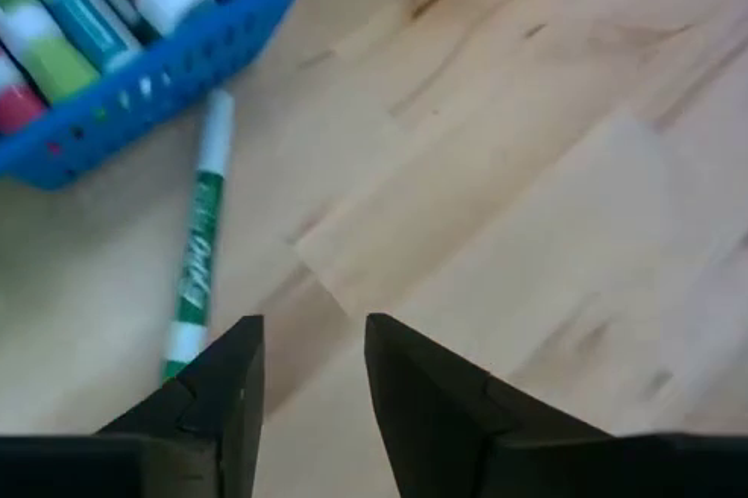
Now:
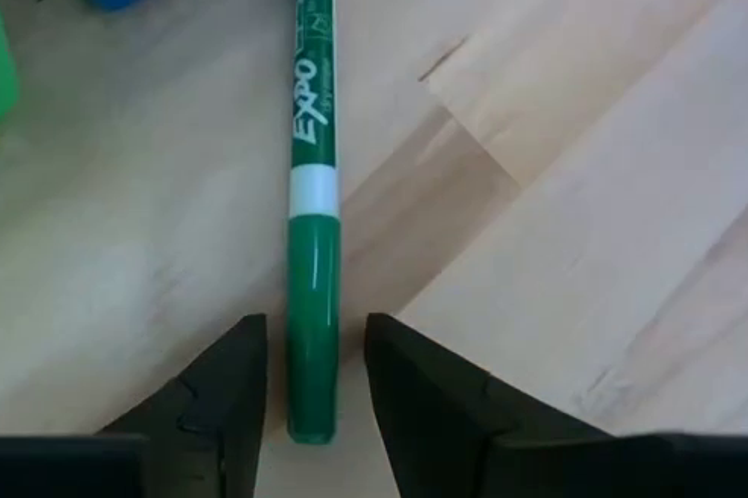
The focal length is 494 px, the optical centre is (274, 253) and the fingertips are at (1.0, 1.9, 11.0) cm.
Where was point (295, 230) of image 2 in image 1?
[168, 369]
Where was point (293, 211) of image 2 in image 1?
[167, 356]
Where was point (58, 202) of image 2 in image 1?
out of view
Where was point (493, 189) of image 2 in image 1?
[339, 333]
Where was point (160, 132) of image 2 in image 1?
[80, 287]
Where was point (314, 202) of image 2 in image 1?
[182, 352]
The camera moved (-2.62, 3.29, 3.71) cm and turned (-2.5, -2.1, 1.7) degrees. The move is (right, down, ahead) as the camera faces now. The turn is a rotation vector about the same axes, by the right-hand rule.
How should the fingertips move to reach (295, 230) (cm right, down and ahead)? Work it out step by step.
In image 1: (168, 369)
Lens distortion: small
Without the rotation = (168, 369) rotated by (2.5, 2.1, -1.7) degrees = (191, 349)
Disparity in y = 349 - 230 = 119 px
Pixels from centre = 349 - 253 = 96 px
Depth = (focal length * move down - pixels from centre * move ahead) / disparity = (494 * 3.29 - 96 * 3.71) / 119 = (1625.26 - 356.16) / 119 = 1269.1 / 119 = 10.7 cm
Right of the camera = (x - centre x) * depth / focal length = (295 - 274) * 10.7 / 494 = 0.5 cm
Down from the camera = (y - centre y) * depth / focal length = (230 - 253) * 10.7 / 494 = -0.5 cm
From the fingertips = (right, down, depth) - fingertips = (0.5, -0.5, 10.7) - (1.0, 1.9, 11.0) = (-0.5, -2.4, -0.3) cm
Between the fingers? no
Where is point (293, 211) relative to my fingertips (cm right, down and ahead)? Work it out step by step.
In image 1: (167, 356)
Lens distortion: small
Without the rotation = (167, 356) rotated by (2.5, 2.1, -1.7) degrees = (189, 336)
Disparity in y = 336 - 211 = 125 px
Pixels from centre = 336 - 253 = 83 px
Depth = (focal length * move down - pixels from centre * move ahead) / disparity = (494 * 3.29 - 83 * 3.71) / 125 = (1625.26 - 307.93) / 125 = 1317.33 / 125 = 10.5 cm
Right of the camera = (x - centre x) * depth / focal length = (293 - 274) * 10.5 / 494 = 0.4 cm
Down from the camera = (y - centre y) * depth / focal length = (211 - 253) * 10.5 / 494 = -0.9 cm
From the fingertips = (right, down, depth) - fingertips = (0.4, -0.9, 10.5) - (1.0, 1.9, 11.0) = (-0.6, -2.8, -0.5) cm
Between the fingers? no
